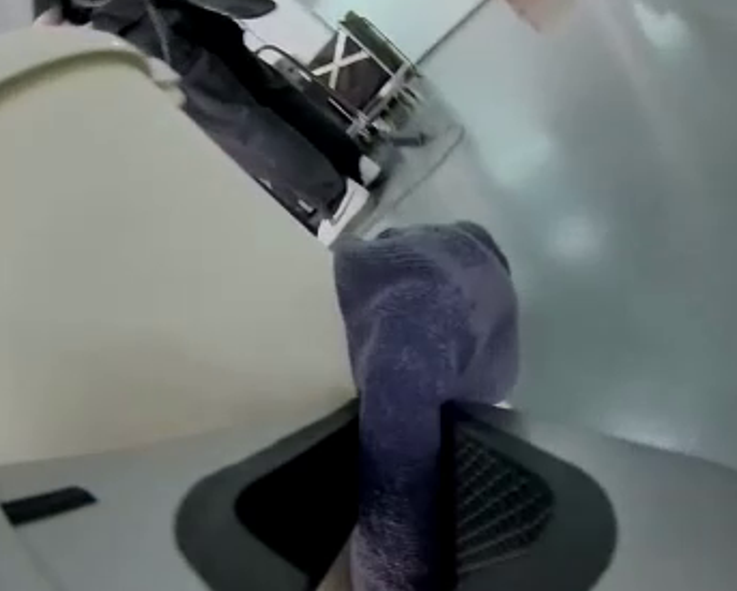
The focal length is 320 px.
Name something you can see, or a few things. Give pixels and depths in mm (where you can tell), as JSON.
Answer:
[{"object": "bin", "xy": [74, 261]}, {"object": "cloth", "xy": [420, 334], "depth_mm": 89}]

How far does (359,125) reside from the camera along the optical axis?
149.0 centimetres

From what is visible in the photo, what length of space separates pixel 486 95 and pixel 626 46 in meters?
0.49

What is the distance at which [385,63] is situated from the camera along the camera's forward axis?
205.0 cm

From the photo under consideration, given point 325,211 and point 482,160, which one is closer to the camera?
point 482,160

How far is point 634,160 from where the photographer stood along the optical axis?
286mm

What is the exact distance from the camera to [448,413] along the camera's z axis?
91 millimetres

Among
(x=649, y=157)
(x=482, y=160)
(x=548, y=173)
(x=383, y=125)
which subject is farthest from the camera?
(x=383, y=125)

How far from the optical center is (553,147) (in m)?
0.43

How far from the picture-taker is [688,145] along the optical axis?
0.23 metres

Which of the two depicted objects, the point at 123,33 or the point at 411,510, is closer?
the point at 411,510

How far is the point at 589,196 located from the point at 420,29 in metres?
5.49

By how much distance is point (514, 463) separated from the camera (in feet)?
0.22

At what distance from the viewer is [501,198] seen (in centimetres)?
47.9

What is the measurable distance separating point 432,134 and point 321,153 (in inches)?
15.69

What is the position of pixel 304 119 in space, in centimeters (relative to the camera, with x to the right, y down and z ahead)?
(-22.8, -58.8, 98.7)

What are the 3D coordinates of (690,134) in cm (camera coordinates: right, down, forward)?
(34.9, -16.0, 22.5)

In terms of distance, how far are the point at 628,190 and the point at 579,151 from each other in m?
0.13
